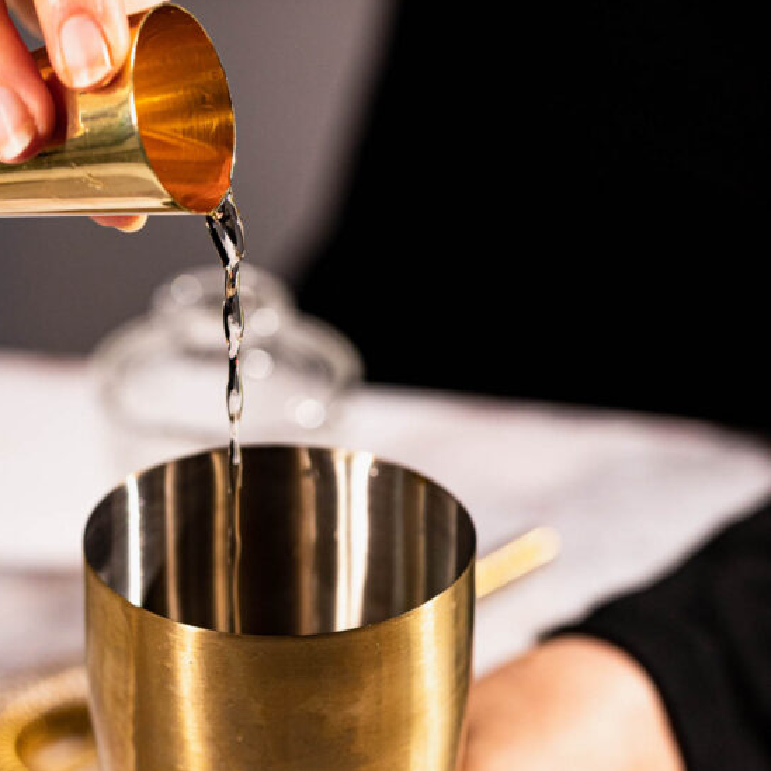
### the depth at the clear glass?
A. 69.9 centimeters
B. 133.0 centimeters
A

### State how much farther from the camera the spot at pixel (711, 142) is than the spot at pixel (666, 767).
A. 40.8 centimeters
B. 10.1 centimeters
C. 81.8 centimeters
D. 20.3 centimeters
A

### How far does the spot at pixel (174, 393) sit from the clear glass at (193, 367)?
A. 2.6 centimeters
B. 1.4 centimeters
B

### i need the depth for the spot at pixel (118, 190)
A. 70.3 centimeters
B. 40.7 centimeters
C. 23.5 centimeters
B

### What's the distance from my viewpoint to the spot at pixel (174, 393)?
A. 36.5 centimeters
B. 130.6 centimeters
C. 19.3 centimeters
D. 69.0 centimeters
D

